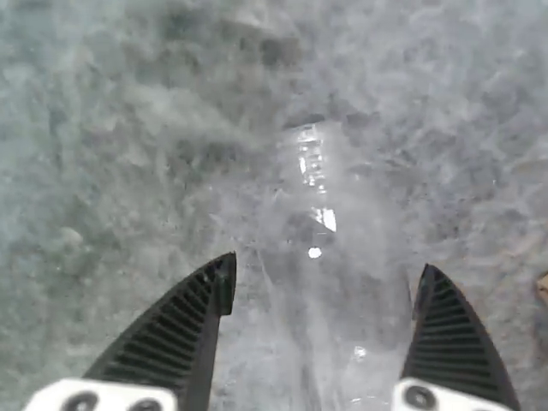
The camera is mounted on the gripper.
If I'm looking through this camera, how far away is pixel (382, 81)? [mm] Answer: 123
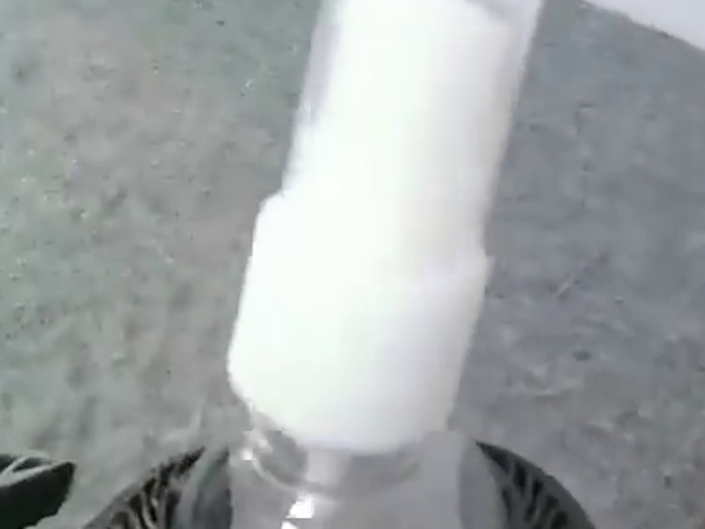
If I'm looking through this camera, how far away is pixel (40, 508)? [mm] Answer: 163
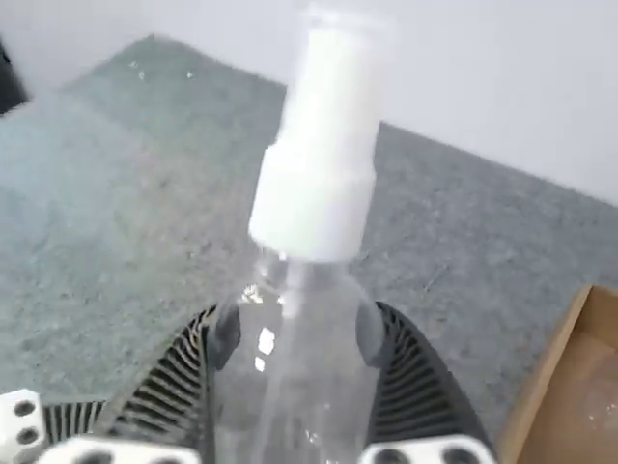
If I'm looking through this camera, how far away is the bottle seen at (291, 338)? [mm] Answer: 104
